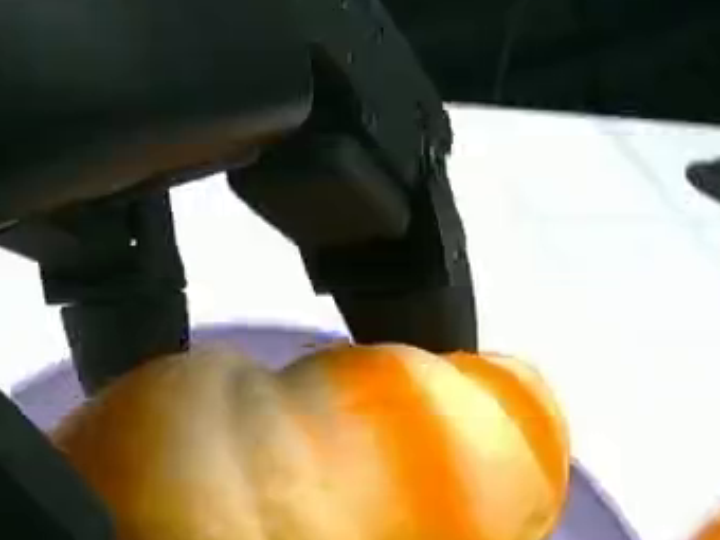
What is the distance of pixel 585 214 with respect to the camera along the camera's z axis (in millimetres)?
434

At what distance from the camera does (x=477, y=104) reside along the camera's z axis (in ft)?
2.40

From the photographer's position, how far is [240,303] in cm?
32.8

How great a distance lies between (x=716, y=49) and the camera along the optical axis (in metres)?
0.72

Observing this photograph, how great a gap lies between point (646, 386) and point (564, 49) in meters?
0.46

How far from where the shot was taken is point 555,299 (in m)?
0.37

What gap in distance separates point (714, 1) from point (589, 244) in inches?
15.45

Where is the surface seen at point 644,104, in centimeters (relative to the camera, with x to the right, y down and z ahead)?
(24.6, -14.2, 74.7)

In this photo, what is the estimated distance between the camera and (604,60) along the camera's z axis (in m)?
0.73

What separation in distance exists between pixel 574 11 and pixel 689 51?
106mm

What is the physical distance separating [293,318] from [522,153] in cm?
21.0

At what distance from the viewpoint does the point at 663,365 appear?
13.54 inches

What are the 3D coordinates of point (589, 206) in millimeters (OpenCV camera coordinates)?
(119, -32, 444)

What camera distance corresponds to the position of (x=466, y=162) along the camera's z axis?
1.510ft

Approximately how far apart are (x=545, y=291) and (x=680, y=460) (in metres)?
0.10

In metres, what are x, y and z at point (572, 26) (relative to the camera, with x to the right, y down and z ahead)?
(0.173, -0.199, 0.710)

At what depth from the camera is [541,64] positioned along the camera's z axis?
724 millimetres

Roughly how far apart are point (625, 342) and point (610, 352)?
0.01 m
